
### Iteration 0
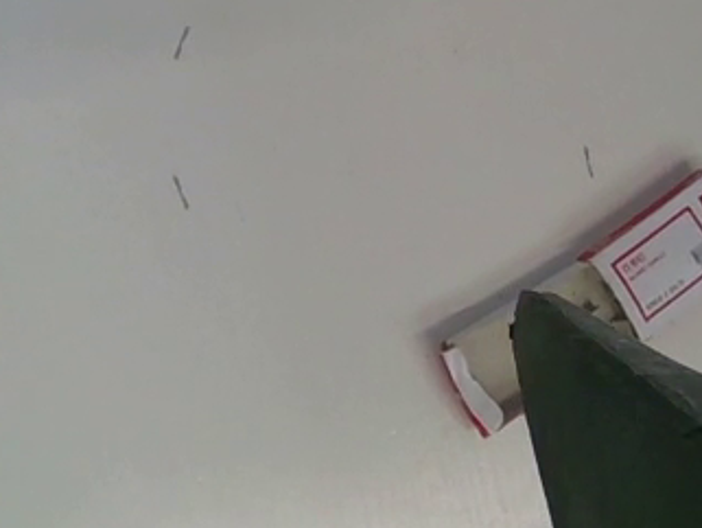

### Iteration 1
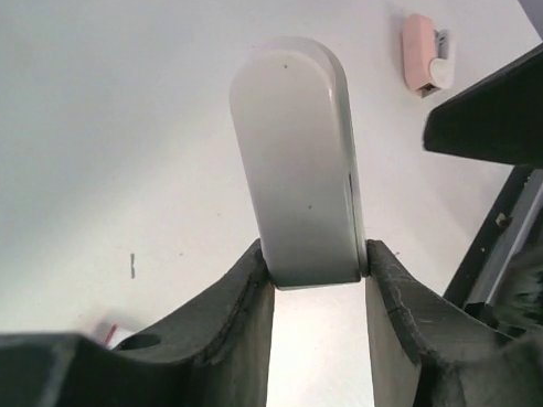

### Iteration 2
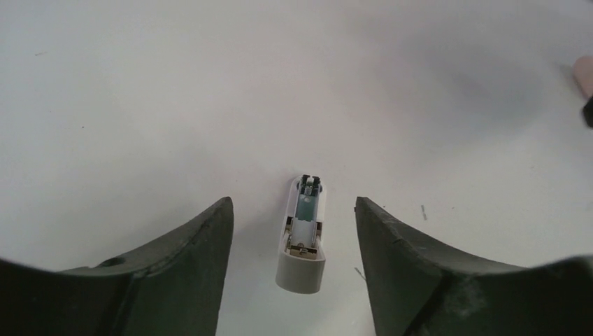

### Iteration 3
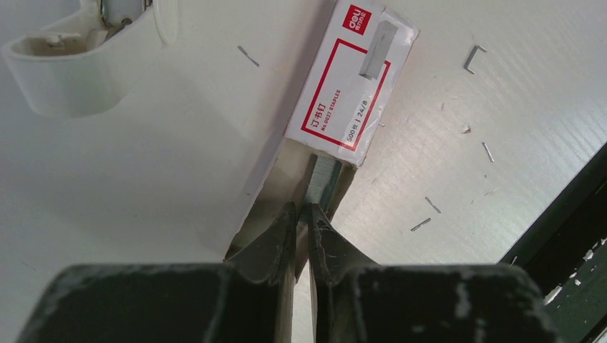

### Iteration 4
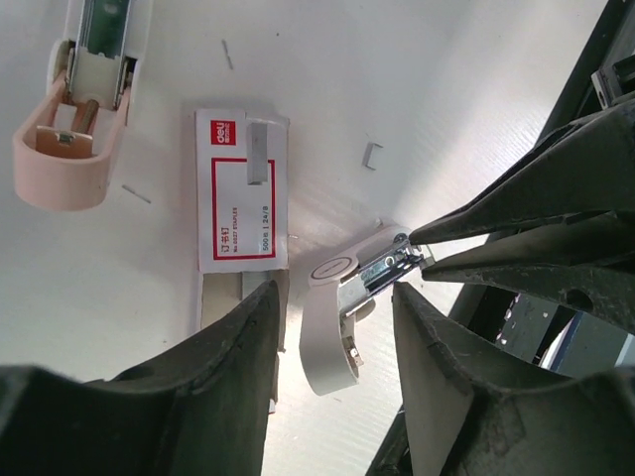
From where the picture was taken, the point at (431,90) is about 229 millimeters away.
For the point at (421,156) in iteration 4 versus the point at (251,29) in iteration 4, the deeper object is the point at (421,156) in iteration 4.
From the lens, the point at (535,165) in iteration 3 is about 170 millimeters away.
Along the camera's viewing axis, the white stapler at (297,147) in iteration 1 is 102 millimeters out.
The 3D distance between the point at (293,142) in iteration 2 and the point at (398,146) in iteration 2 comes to 92 millimeters.
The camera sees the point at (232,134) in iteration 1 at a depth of 291 millimeters.
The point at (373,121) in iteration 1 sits 350 millimeters from the camera.
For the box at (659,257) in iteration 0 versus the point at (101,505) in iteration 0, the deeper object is the box at (659,257) in iteration 0.
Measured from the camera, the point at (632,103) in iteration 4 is 78 millimeters away.
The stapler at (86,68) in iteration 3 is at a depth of 76 millimeters.
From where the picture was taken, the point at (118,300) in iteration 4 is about 183 millimeters away.
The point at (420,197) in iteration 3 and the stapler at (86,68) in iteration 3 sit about 150 millimeters from each other.
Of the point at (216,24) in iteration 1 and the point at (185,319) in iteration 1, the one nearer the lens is the point at (185,319) in iteration 1.
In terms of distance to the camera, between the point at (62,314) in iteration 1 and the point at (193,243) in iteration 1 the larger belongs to the point at (193,243) in iteration 1.
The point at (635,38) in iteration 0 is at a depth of 389 millimeters.
